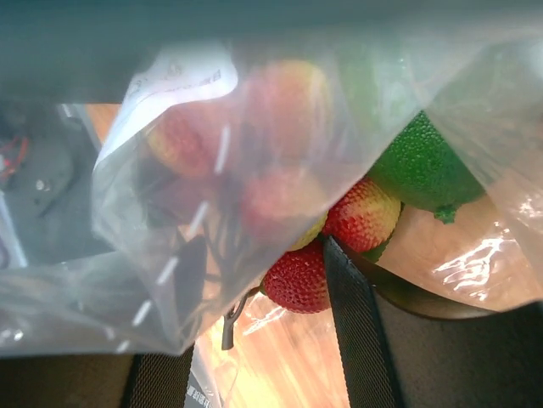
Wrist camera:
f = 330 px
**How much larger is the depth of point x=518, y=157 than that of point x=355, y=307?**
Roughly 43 millimetres

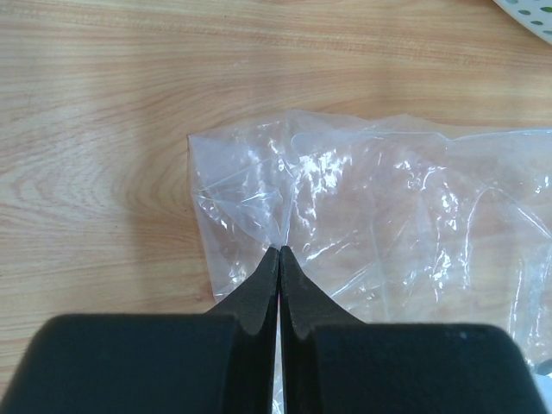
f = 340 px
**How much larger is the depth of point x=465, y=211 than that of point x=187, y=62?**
Roughly 73 millimetres

